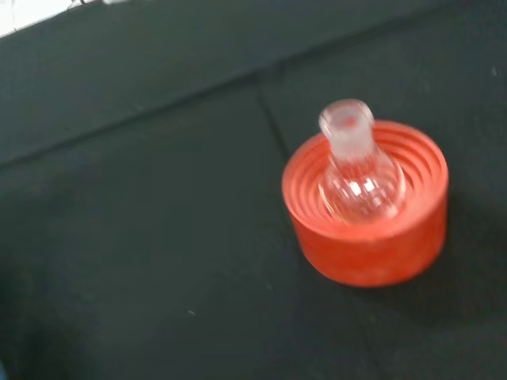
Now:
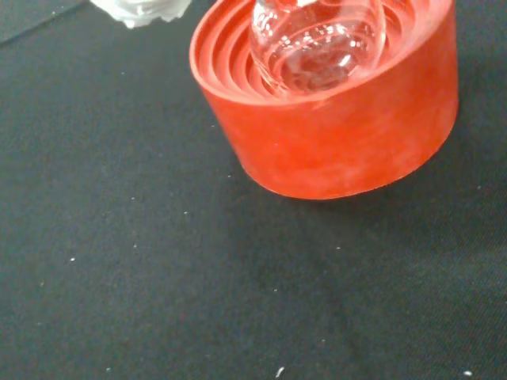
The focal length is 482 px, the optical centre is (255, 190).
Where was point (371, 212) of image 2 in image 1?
[392, 298]
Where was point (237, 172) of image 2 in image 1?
[301, 259]
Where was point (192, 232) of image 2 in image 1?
[275, 299]
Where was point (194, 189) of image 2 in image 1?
[273, 268]
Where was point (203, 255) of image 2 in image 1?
[284, 316]
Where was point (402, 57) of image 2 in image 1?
[417, 220]
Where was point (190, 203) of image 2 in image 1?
[271, 278]
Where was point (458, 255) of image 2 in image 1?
[442, 330]
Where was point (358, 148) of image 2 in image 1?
[387, 262]
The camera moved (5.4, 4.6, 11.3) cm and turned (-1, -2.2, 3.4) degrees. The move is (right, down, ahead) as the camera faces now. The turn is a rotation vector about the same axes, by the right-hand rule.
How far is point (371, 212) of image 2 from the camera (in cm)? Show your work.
In image 1: (392, 298)
Lens distortion: small
Without the rotation = (392, 298) rotated by (1, 2.2, -3.4) degrees = (418, 282)
Shift in y = 282 − 212 = 70 px
Pixels from centre = 282 − 190 = 92 px
Depth = (focal length × move down − pixels from centre × move ahead) ÷ shift = (482 × 4.6 − 92 × 11.3) ÷ 70 = (2217.2 − 1039.6) ÷ 70 = 1177.6 ÷ 70 = 16.8 cm
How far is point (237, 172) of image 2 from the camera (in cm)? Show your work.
In image 1: (301, 259)
Lens distortion: small
Without the rotation = (301, 259) rotated by (1, 2.2, -3.4) degrees = (323, 247)
Shift in x = 323 − 237 = 86 px
Pixels from centre = 323 − 255 = 68 px
Depth = (focal length × move right − pixels from centre × move ahead) ÷ shift = (482 × 5.4 − 68 × 11.3) ÷ 86 = (2602.8 − 768.4) ÷ 86 = 1834.4 ÷ 86 = 21.3 cm
